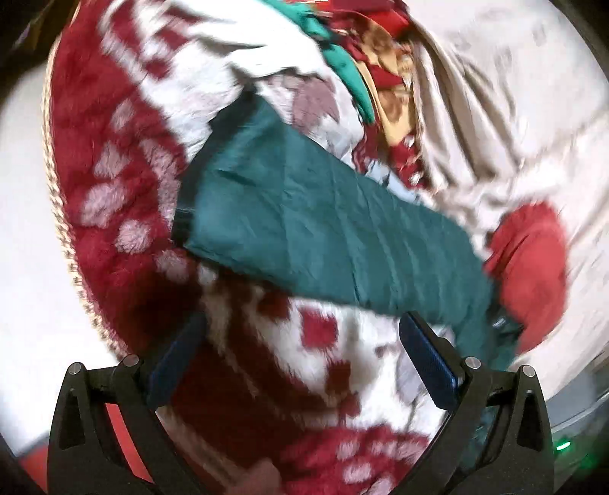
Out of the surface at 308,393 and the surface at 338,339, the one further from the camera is the surface at 338,339.
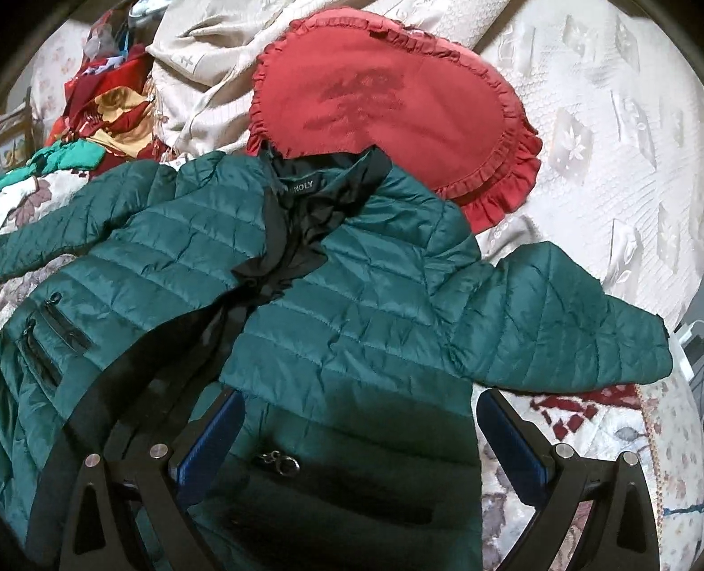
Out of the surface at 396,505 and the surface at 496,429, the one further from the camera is the surface at 396,505.
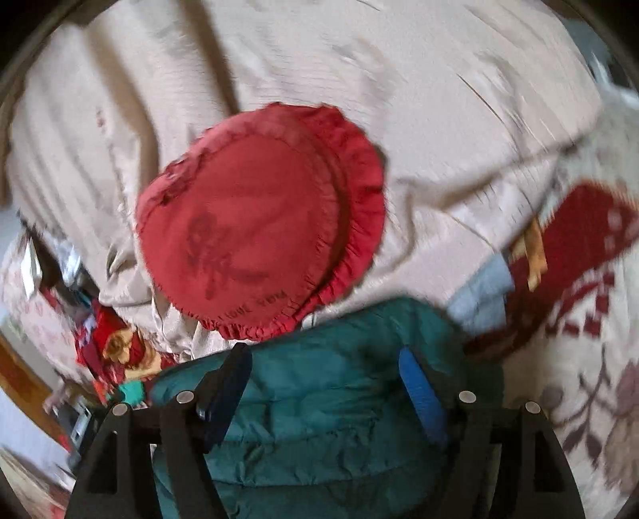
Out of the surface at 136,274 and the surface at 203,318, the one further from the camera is the surface at 136,274.
